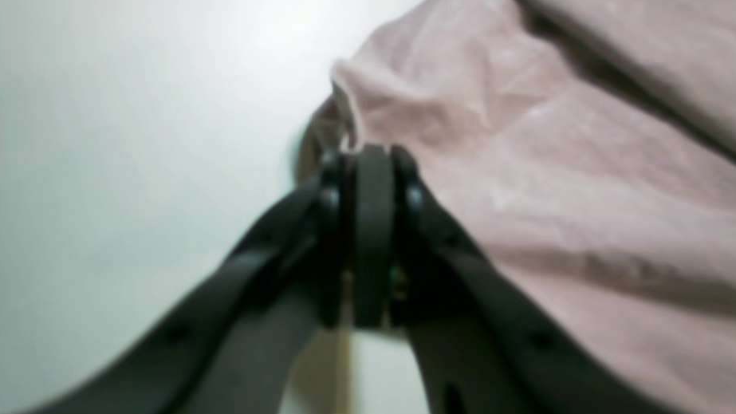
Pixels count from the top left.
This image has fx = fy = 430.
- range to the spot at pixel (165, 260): 12.8 centimeters
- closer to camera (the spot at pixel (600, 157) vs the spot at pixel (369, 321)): The spot at pixel (369, 321)
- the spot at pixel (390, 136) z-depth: 14.1 centimeters
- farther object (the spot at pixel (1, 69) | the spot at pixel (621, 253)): The spot at pixel (621, 253)
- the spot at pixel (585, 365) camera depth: 6.0 centimeters
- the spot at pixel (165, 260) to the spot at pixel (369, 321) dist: 6.7 centimeters
